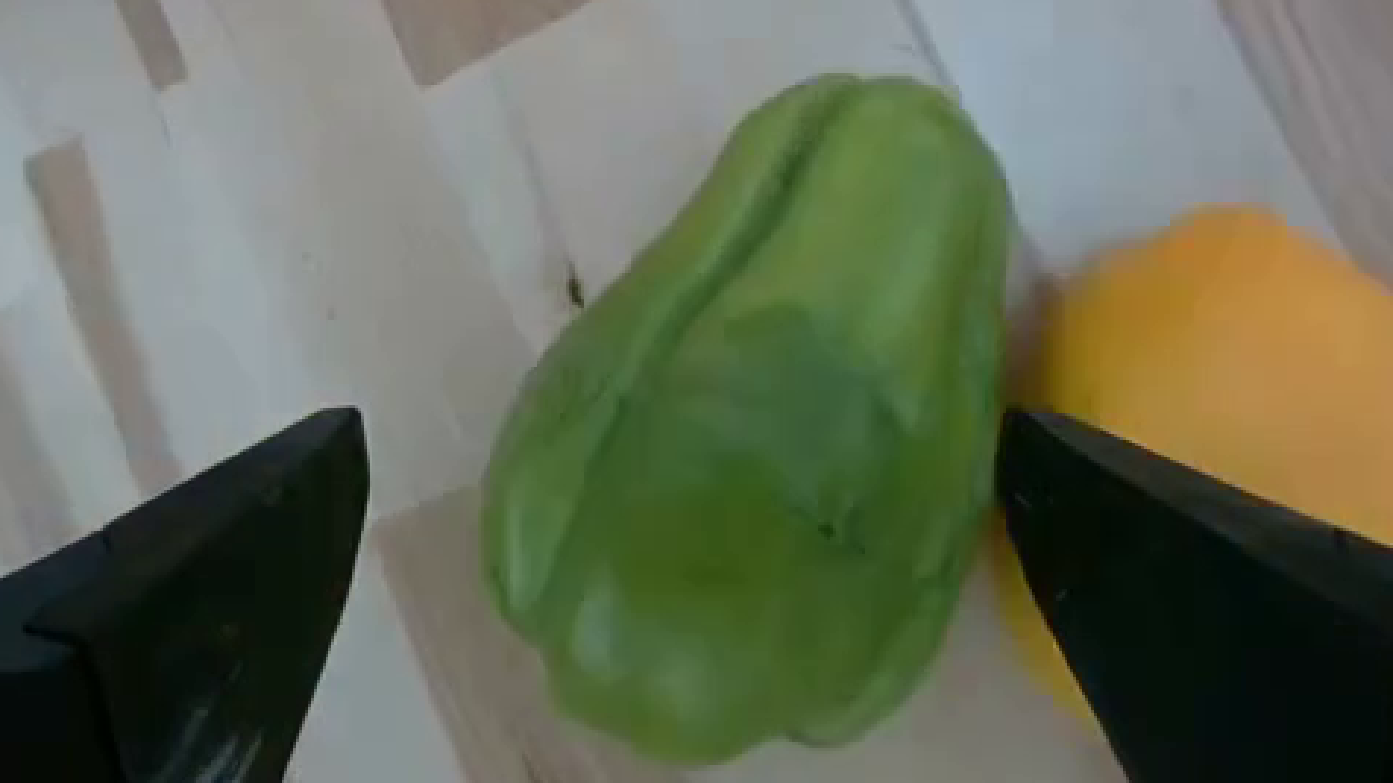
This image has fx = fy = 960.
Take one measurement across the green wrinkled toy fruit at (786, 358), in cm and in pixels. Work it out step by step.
Physical size ≈ 9.9 cm
Edge pixels: (643, 748), (889, 79)
Size in pixels = √((889 - 643)² + (748 - 79)²) = 713 px
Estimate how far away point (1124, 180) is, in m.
0.16
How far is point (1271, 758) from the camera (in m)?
0.07
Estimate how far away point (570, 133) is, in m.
0.18
